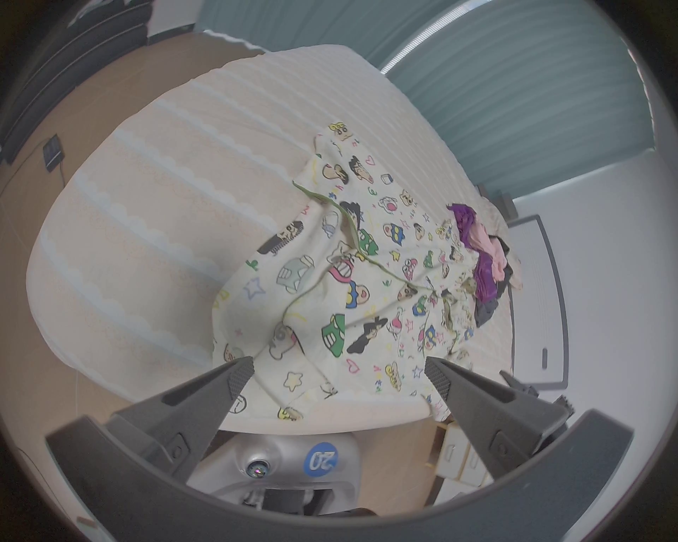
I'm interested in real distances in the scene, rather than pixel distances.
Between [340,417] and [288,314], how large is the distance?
0.152 m

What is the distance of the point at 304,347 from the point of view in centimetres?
18.0

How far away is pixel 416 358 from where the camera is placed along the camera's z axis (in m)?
0.290

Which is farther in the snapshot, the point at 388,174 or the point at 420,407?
the point at 388,174

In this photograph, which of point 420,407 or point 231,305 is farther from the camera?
point 420,407

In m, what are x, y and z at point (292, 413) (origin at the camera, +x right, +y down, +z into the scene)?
(-0.049, 0.153, 0.164)

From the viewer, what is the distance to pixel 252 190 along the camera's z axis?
0.646ft

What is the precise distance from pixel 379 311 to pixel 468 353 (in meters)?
0.323

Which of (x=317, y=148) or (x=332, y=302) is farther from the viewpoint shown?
(x=317, y=148)

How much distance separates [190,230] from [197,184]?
57mm

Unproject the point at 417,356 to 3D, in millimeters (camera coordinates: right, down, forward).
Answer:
(140, 150, 292)

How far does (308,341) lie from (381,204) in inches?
10.65

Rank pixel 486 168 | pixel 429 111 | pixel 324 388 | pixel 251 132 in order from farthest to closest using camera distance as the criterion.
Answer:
pixel 486 168, pixel 429 111, pixel 251 132, pixel 324 388

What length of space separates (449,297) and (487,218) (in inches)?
49.15

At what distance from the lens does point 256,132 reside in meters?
0.214

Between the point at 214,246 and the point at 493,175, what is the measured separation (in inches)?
87.93

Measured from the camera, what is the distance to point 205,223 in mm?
159

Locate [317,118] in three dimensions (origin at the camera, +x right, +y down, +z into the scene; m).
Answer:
(-0.040, -0.300, 0.294)

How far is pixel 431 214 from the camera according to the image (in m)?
0.467

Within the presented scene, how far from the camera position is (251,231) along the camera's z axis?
0.187 meters

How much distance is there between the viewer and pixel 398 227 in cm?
34.0

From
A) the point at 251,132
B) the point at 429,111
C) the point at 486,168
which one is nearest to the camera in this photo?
the point at 251,132

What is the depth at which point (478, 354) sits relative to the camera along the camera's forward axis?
1.664 feet
